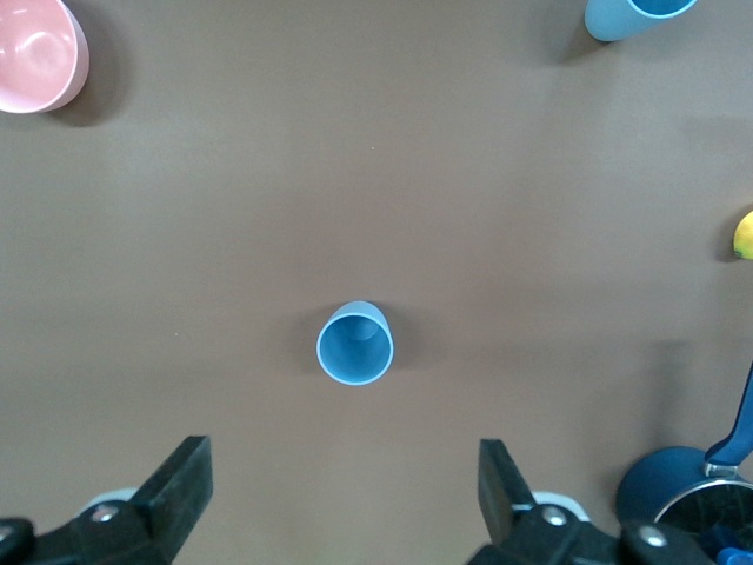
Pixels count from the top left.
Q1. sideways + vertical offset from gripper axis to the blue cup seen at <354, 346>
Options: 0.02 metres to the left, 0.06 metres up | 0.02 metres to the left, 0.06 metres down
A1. 0.02 metres to the left, 0.06 metres down

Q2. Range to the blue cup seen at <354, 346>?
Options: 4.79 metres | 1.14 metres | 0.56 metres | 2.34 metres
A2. 0.56 metres

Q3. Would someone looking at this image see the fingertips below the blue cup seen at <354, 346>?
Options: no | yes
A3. yes

